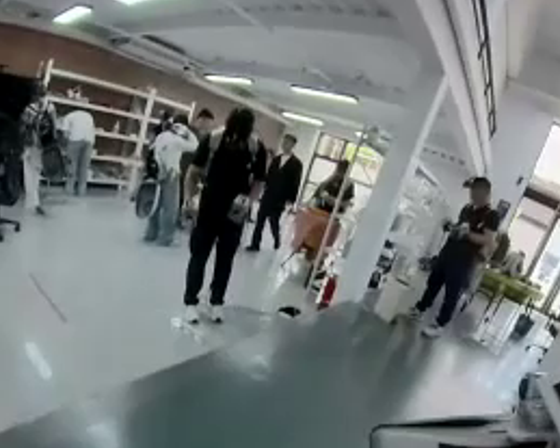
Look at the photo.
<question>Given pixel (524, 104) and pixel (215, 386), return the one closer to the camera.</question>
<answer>Pixel (215, 386)</answer>
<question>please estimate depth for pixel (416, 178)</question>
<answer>381 cm</answer>
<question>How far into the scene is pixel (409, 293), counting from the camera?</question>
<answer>306 cm</answer>
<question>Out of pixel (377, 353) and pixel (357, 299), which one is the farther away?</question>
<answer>Pixel (357, 299)</answer>
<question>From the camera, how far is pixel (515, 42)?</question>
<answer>544 cm</answer>
